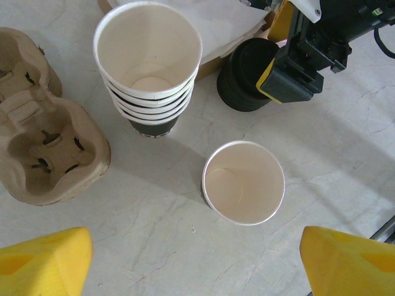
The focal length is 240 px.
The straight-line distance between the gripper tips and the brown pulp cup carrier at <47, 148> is 0.277 m.
